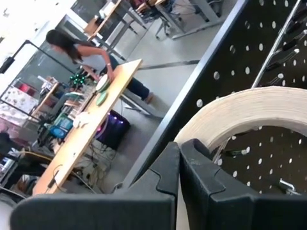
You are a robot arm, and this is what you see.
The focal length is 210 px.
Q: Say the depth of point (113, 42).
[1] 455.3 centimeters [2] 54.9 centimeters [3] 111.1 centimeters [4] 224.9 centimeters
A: 1
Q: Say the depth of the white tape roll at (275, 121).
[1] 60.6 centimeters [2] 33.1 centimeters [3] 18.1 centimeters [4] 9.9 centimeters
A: 4
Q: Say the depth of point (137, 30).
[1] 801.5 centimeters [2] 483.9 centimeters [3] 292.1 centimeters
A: 2
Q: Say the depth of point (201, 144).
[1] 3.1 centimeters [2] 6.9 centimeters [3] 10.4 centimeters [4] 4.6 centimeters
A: 3
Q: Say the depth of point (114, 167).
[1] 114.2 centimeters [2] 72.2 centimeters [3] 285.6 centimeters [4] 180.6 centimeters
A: 3
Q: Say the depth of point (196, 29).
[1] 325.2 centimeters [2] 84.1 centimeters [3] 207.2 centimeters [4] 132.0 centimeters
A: 1
